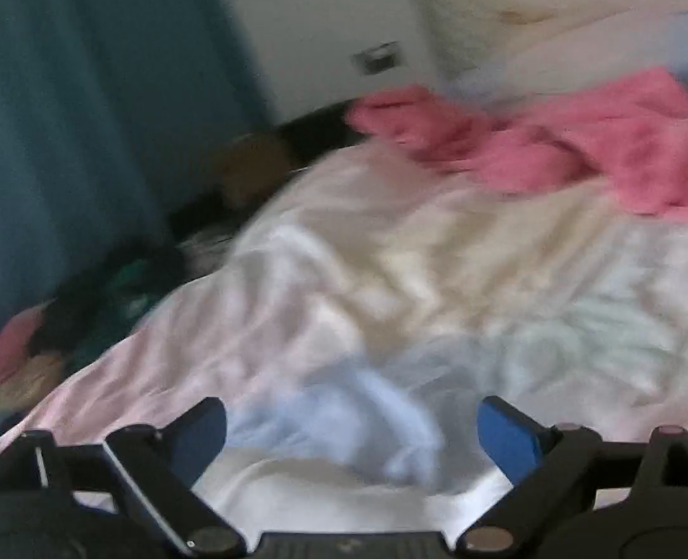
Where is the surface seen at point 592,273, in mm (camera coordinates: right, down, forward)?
(221, -7, 381)

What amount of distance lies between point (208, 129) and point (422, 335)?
1459 millimetres

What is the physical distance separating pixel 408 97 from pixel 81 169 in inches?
45.29

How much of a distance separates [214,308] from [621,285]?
47.1cm

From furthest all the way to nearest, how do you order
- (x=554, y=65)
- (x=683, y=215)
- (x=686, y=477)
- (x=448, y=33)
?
(x=448, y=33)
(x=554, y=65)
(x=683, y=215)
(x=686, y=477)

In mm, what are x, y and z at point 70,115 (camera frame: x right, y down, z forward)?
(-918, -560, 1330)

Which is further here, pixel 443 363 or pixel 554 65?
pixel 554 65

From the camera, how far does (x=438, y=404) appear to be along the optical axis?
33.3 cm

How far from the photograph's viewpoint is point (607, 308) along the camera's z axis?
1.107 feet

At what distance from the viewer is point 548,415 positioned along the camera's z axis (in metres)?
0.291

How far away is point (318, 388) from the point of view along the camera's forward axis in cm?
40.5

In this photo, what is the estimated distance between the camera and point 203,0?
1560mm

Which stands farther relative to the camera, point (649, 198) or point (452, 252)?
point (452, 252)

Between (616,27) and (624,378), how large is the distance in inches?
24.35

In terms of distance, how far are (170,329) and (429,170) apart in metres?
0.463

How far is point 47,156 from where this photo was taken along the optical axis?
4.258ft

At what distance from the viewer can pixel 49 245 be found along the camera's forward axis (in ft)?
4.341

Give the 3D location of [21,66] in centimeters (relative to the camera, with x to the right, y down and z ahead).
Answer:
(-108.9, -73.4, 120.0)

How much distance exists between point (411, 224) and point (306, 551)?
0.570 metres

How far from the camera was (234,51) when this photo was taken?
1.658 metres

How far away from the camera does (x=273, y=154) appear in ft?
4.891

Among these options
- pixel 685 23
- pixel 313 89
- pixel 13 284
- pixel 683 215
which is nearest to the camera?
pixel 683 215

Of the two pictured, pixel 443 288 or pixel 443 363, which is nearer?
pixel 443 363
